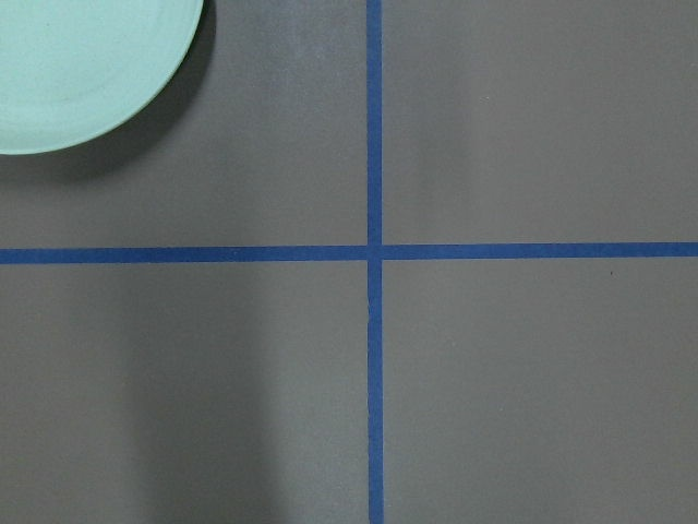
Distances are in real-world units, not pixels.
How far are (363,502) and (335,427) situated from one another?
0.183 feet

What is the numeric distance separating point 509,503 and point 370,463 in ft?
0.335

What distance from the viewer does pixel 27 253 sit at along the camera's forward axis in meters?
0.329

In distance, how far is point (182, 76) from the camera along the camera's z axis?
331mm

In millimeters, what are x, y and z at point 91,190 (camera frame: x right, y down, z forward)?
(-169, -46, 330)

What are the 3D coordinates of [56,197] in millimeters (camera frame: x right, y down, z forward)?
(-192, -41, 329)

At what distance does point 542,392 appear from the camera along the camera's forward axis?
349mm

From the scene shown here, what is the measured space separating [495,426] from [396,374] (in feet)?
0.256

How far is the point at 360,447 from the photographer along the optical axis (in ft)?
1.124

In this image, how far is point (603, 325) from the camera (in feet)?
1.148

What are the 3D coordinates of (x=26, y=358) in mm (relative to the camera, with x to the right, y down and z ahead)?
(-212, 65, 330)

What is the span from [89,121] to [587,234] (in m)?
0.336

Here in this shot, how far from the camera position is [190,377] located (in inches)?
13.22

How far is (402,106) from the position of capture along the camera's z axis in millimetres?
339

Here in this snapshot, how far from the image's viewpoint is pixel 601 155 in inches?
13.65

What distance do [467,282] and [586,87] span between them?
0.157 meters

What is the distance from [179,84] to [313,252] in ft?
0.464

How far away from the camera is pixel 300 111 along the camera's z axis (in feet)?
1.102
